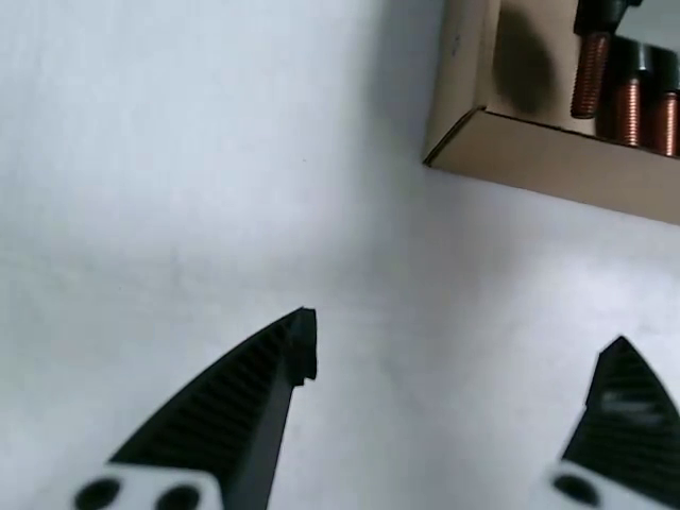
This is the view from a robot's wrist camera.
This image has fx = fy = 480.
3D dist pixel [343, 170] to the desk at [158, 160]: 6.7 cm
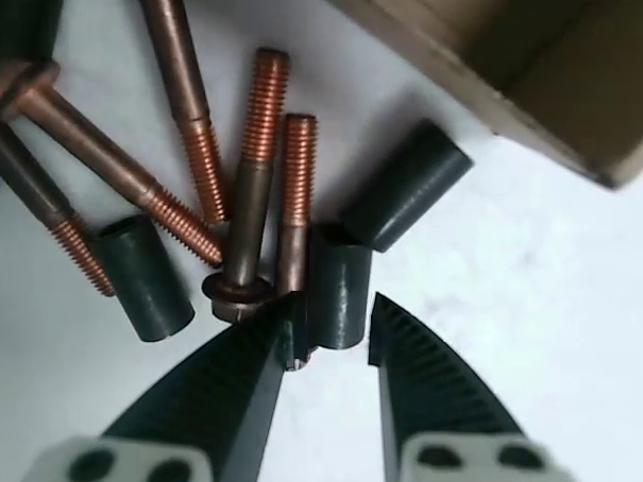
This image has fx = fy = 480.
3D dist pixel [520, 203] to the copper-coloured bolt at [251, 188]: 7.8 cm
